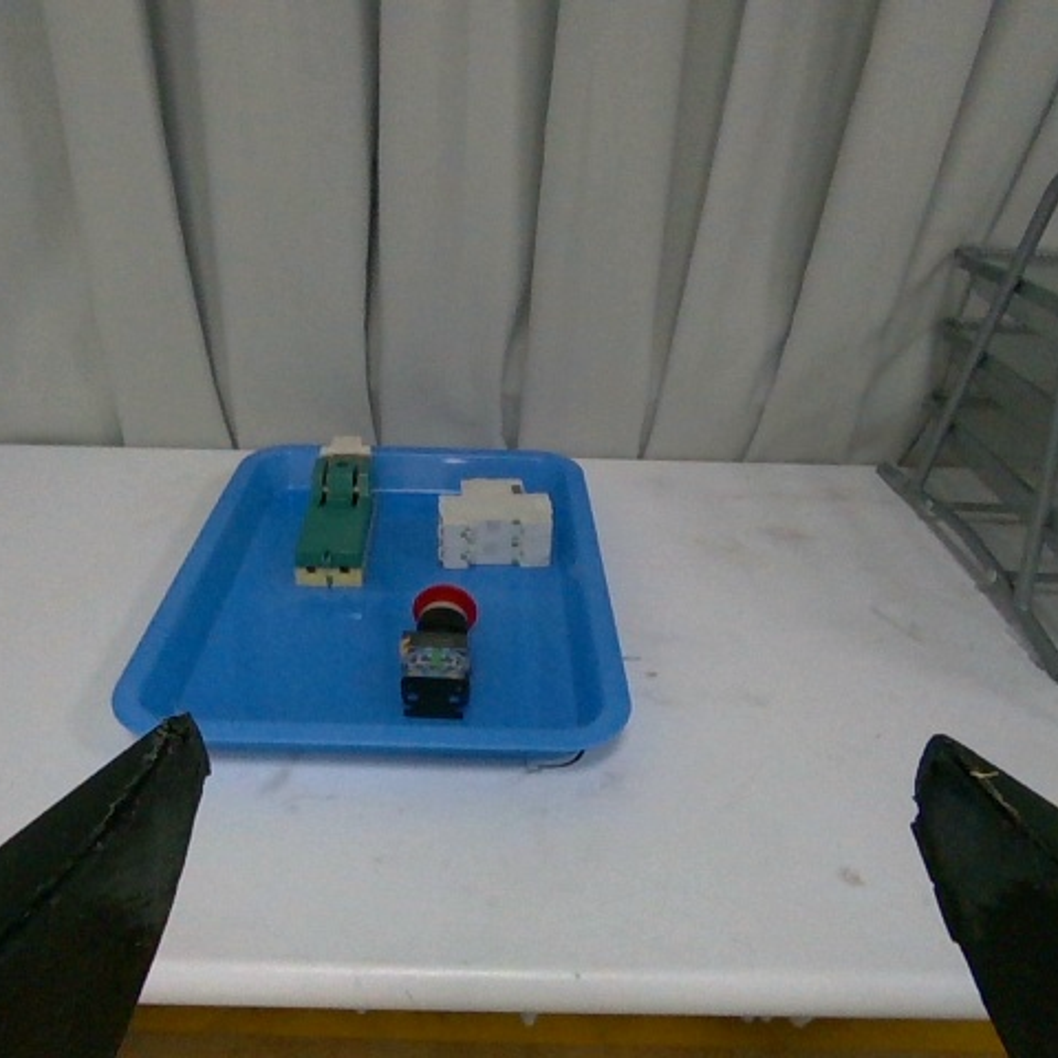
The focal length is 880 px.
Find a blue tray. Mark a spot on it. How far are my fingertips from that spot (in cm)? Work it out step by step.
Where the fingertips would meet: at (543, 727), depth: about 10.2 cm
Blue tray: at (250, 640), depth: about 53.8 cm
Forward = object depth - fingertip depth = 53.8 - 10.2 = 43.6 cm
Right of the fingertips: about -14.1 cm
Down from the fingertips: about 3.8 cm
Total distance = sqrt(forward^2 + right^2 + down^2) = sqrt(43.6^2 + (-14.1)^2 + 3.8^2) = 46.0 cm
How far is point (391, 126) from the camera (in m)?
0.60
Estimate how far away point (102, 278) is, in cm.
67.2
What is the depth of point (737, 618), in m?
0.57
